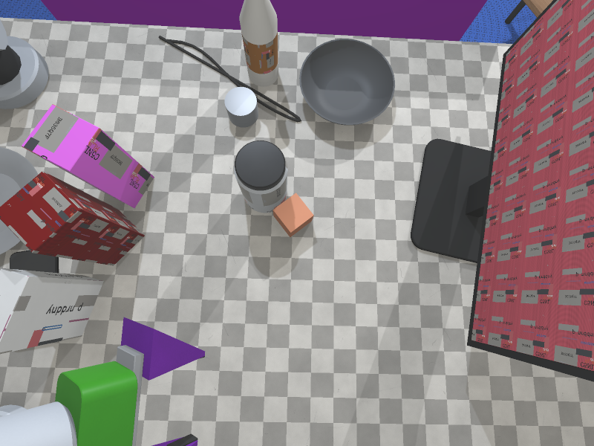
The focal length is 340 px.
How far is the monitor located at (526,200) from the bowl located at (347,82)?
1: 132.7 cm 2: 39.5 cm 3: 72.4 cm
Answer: 2
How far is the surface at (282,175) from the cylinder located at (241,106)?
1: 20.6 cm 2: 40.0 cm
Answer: 1
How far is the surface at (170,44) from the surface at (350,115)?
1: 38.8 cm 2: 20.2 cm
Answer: 1
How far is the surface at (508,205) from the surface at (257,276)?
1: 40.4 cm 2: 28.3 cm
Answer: 1
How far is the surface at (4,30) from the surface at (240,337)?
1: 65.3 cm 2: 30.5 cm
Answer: 1
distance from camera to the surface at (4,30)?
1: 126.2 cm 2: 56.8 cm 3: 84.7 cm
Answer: 2
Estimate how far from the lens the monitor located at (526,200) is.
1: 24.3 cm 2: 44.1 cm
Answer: 2
